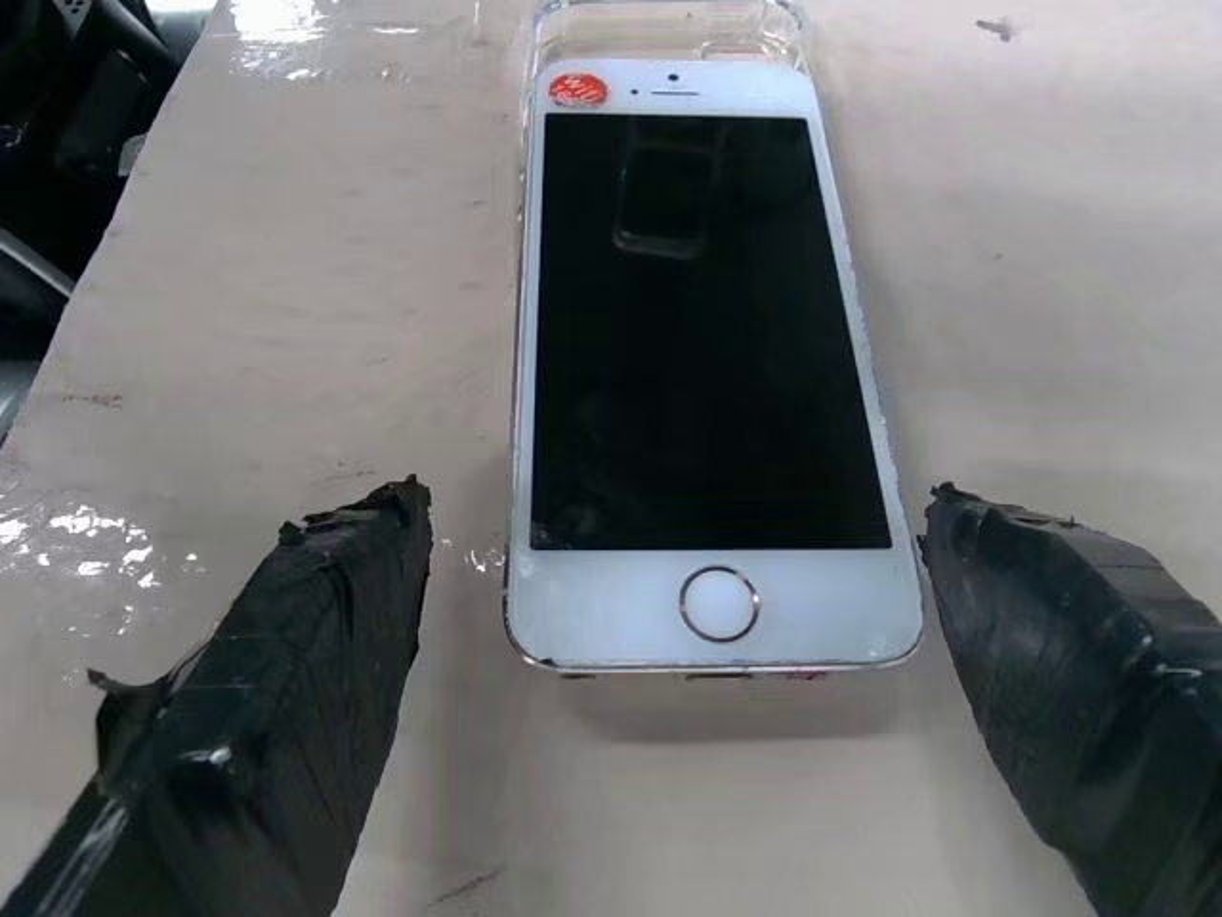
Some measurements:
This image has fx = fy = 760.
- Is the arm less likely to bump nearby things while moving the white smartphone than while moving the home button seen at (718, 600)?
= no
- When packing a bag, which of the home button seen at (718, 600) or the white smartphone is the bulkier item to fit in?
= the white smartphone
